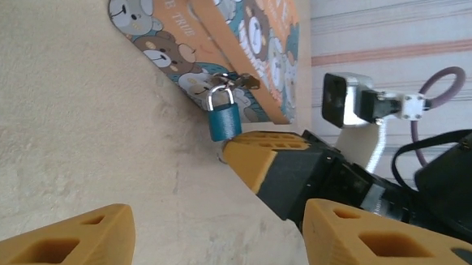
Is the small blue padlock beyond where the jaws end up after a 3in advance along their pointing direction? yes
